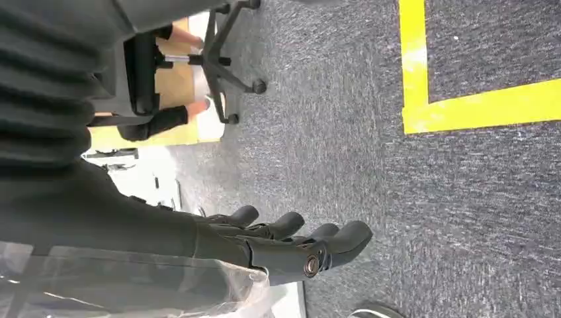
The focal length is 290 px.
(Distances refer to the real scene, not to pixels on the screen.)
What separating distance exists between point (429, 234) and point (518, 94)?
30.0 centimetres

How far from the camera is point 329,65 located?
0.78m

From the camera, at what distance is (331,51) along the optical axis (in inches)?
30.38

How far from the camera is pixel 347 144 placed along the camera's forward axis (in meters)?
0.76

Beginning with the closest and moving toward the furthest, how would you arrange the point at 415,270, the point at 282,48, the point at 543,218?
the point at 543,218 → the point at 415,270 → the point at 282,48

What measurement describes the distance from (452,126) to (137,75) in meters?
1.05

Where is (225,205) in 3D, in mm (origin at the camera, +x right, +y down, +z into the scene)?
(-308, 248, 1591)

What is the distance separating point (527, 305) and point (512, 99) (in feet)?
1.09

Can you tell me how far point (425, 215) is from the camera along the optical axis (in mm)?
593

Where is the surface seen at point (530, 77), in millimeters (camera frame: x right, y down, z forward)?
(377, -125, 428)

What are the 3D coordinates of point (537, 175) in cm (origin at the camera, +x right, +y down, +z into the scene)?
(39.0, 2.3, 43.1)

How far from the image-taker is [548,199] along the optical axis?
0.42 m

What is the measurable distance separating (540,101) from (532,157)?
8.4 centimetres

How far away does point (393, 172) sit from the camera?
64.7 centimetres

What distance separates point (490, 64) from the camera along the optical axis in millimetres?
469

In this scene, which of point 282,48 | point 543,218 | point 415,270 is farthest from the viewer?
point 282,48

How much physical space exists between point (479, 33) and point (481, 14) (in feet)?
0.10

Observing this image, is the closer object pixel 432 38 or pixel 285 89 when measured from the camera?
pixel 432 38

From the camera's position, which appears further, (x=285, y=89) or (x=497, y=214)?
(x=285, y=89)

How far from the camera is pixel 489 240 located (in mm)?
495

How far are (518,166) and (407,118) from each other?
215 mm

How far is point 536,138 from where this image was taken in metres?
0.43

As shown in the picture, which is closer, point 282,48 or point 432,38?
point 432,38
